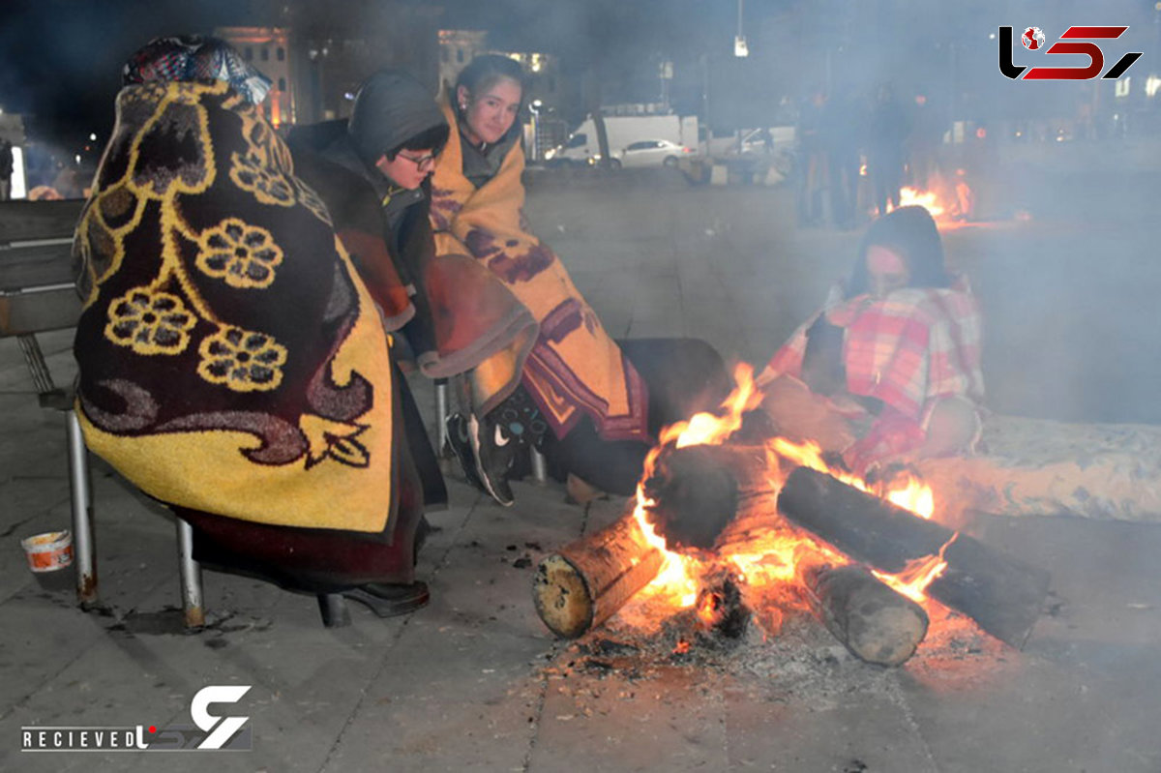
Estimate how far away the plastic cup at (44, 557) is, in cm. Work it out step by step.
Endpoints: (49, 531), (49, 591)
True size: about 16.6 cm
Size in pixels = 591 - 531 = 60 px
Focal length: about 1120 px
Distance from the camera = focal length * true size / size in pixels = 1120 * 16.6 / 60 = 309.9 cm
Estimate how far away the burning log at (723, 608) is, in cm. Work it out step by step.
Endpoints: (726, 568), (726, 638)
True size: about 17.3 cm
Size in pixels = 638 - 568 = 70 px
Distance from the camera = focal length * true size / size in pixels = 1120 * 17.3 / 70 = 276.8 cm
